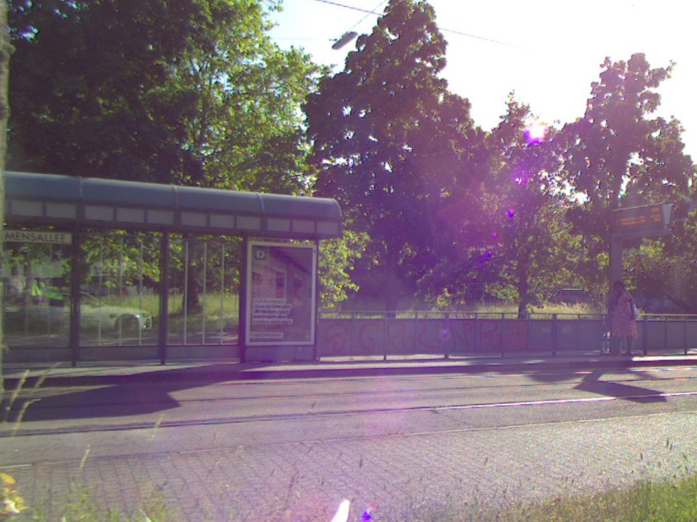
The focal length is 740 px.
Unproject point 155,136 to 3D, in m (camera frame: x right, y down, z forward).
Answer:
(-5.86, -3.71, 24.43)

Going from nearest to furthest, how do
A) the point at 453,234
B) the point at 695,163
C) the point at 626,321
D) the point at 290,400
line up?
the point at 290,400 → the point at 626,321 → the point at 453,234 → the point at 695,163

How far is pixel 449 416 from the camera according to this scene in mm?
8340

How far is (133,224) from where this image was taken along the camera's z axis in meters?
13.5

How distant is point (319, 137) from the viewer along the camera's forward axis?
28684 mm

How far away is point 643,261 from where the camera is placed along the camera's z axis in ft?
140

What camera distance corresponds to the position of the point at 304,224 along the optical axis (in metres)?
13.2

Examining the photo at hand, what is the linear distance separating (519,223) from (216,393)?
26.2 metres

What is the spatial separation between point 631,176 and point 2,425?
34.9 metres

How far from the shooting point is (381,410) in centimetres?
881

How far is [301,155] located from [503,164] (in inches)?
360

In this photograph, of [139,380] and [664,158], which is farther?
[664,158]

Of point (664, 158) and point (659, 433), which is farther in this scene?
point (664, 158)

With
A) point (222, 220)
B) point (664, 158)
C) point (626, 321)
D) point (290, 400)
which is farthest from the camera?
point (664, 158)

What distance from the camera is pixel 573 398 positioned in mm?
9764

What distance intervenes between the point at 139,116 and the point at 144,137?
0.95 meters

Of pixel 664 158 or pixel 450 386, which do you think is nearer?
pixel 450 386

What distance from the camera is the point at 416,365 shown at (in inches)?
523

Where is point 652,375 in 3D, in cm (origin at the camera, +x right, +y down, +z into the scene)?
(533, 194, 1233)

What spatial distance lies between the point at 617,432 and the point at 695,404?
3290mm

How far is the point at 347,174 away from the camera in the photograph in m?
27.5

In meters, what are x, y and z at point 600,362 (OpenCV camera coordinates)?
(5.15, 2.00, 14.54)

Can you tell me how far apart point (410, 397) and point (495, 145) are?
2765 centimetres
